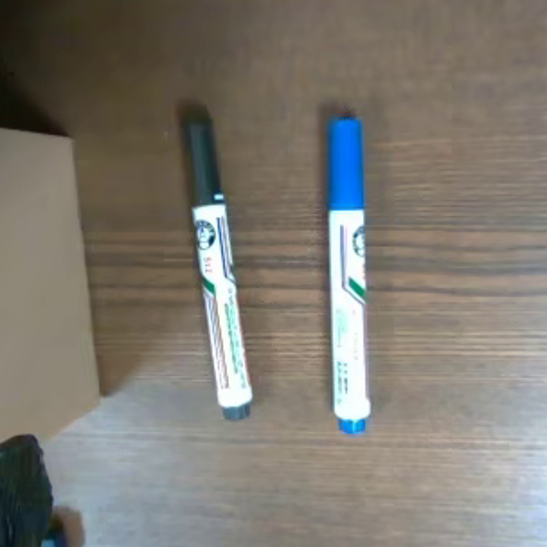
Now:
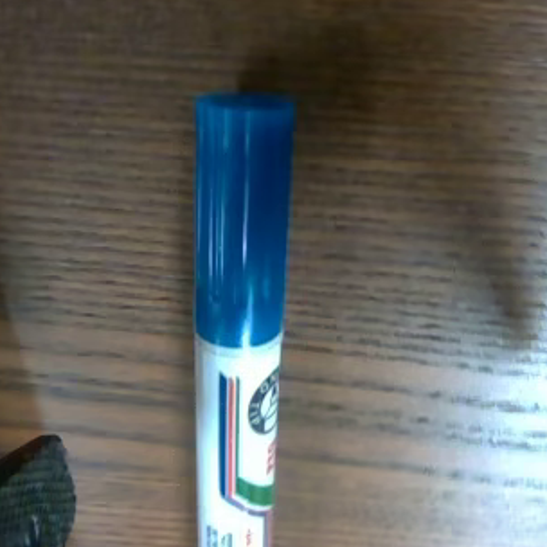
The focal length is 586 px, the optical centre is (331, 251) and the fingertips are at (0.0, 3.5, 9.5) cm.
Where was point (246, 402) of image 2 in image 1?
[351, 238]
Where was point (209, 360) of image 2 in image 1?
[335, 218]
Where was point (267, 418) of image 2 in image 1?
[359, 248]
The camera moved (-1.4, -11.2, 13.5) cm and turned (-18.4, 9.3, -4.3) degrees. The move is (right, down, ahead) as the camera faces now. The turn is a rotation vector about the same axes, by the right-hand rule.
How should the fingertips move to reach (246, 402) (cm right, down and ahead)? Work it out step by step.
In image 1: (351, 238)
Lens distortion: small
With the camera's turn undone = (351, 238) rotated by (18.4, -9.3, 4.3) degrees = (261, 38)
Disparity in y = 38 - 402 = -364 px
Pixels from centre = 38 - 251 = -213 px
Depth = (focal length · move down - pixels from centre · move ahead) / disparity = (586 · (-11.2) - (-213) · 13.5) / (-364) = (-6563.2 - (-2875.5)) / (-364) = -3687.7 / (-364) = 10.1 cm
Right of the camera = (x - centre x) · depth / focal length = (246 - 331) · 10.1 / 586 = -1.5 cm
Down from the camera = (y - centre y) · depth / focal length = (402 - 251) · 10.1 / 586 = 2.6 cm
From the fingertips = (right, down, depth) - fingertips = (-1.5, 2.6, 10.1) - (0.0, 3.5, 9.5) = (-1.5, -0.9, 0.6) cm
Between the fingers? maybe
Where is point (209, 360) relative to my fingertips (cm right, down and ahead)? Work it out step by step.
In image 1: (335, 218)
Lens distortion: small
With the camera's turn undone = (335, 218) rotated by (18.4, -9.3, 4.3) degrees = (245, 13)
Disparity in y = 13 - 360 = -347 px
Pixels from centre = 13 - 251 = -238 px
Depth = (focal length · move down - pixels from centre · move ahead) / disparity = (586 · (-11.2) - (-238) · 13.5) / (-347) = (-6563.2 - (-3213)) / (-347) = -3350.2 / (-347) = 9.7 cm
Right of the camera = (x - centre x) · depth / focal length = (209 - 331) · 9.7 / 586 = -2.0 cm
Down from the camera = (y - centre y) · depth / focal length = (360 - 251) · 9.7 / 586 = 1.8 cm
From the fingertips = (right, down, depth) - fingertips = (-2.0, 1.8, 9.7) - (0.0, 3.5, 9.5) = (-2.0, -1.7, 0.2) cm
Between the fingers? maybe
